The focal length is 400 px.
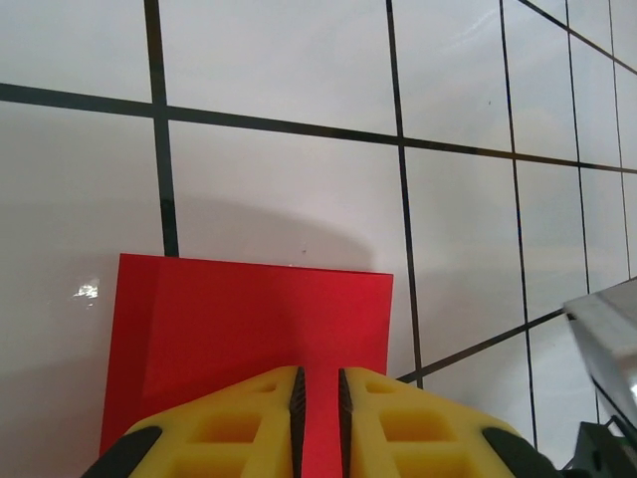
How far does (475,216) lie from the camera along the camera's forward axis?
201 millimetres

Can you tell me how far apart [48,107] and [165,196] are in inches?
1.32

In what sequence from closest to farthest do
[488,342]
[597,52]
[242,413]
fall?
[242,413] → [488,342] → [597,52]

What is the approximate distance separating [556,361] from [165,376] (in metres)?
0.250

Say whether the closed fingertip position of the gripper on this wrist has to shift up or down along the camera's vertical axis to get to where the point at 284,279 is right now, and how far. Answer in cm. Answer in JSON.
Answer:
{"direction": "up", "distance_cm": 2.2}

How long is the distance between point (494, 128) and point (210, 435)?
0.695ft

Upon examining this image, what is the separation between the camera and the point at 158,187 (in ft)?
0.351

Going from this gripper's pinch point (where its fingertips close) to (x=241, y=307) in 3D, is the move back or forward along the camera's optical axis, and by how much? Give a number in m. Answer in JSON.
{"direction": "forward", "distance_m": 0.020}

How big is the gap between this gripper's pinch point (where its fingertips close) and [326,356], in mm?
38

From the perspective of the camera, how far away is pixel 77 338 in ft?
0.308

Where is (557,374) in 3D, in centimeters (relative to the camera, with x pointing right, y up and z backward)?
(15.6, -8.7, -25.3)

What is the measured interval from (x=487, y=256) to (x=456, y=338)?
0.049 meters

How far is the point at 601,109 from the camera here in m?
0.326

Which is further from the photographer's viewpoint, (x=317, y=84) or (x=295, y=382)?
(x=317, y=84)

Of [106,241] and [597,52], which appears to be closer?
[106,241]

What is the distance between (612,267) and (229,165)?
34.5cm

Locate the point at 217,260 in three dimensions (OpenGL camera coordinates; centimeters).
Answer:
(-2.9, -0.6, -11.6)

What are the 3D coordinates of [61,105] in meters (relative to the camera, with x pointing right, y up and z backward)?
(-0.062, 0.033, -0.094)

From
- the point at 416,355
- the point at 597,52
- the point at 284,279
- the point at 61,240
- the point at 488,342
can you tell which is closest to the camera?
the point at 61,240

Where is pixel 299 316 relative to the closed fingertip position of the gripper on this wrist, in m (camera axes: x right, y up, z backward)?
(-0.007, 0.010, -0.031)

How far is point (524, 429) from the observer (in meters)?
0.222

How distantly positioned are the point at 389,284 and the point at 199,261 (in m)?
0.076

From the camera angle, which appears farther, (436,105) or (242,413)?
(436,105)

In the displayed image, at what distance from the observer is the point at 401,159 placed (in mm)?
168

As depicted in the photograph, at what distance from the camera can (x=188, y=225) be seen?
4.39 inches

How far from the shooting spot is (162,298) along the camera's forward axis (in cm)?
10.3

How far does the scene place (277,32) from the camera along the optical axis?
133 mm
